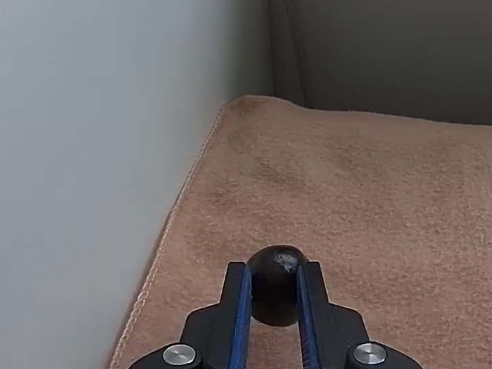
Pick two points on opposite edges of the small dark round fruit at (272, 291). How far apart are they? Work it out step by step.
Physical size: about 2.5 cm
Edge pixels: (269, 325), (277, 245)
Size in pixels = sqrt((277 - 269)^2 + (325 - 245)^2) = 80 px
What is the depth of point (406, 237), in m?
0.18
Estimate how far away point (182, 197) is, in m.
0.20
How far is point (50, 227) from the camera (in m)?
0.10
